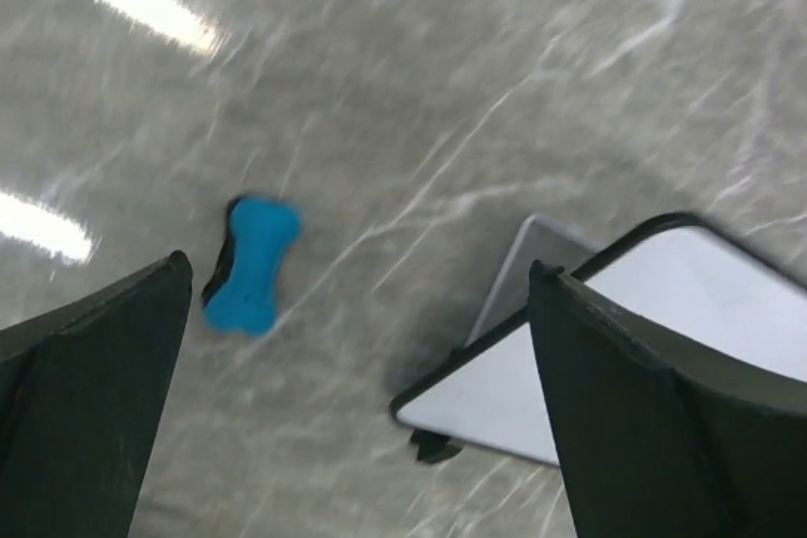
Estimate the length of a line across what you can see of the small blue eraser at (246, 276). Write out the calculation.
Physical size ≈ 7.2 cm
Endpoints: (232, 329), (268, 199)
Size in pixels = sqrt((268 - 232)^2 + (329 - 199)^2) = 135 px
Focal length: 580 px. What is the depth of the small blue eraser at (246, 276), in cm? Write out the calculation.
Distance from the camera = focal length * physical size / size in pixels = 580 * 7.2 / 135 = 30.9 cm
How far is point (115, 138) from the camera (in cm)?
28.9
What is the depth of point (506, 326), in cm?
28.3
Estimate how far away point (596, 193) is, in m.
0.405
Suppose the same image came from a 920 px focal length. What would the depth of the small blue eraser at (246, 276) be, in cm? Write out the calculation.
Distance from the camera = focal length * physical size / size in pixels = 920 * 7.2 / 135 = 49.1 cm
